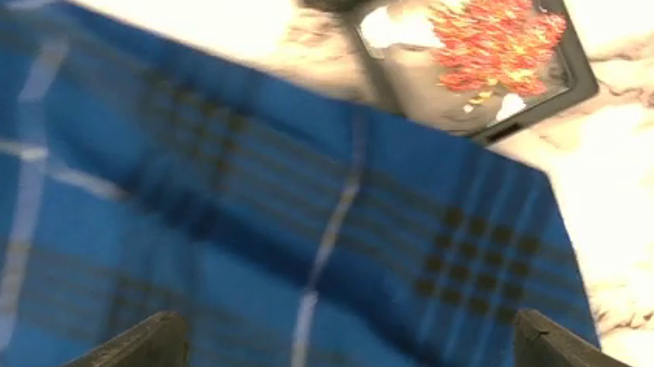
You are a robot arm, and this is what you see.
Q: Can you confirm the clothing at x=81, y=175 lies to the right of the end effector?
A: No.
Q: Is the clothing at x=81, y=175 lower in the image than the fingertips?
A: No.
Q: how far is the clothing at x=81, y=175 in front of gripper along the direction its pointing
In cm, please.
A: 8.9 centimeters.
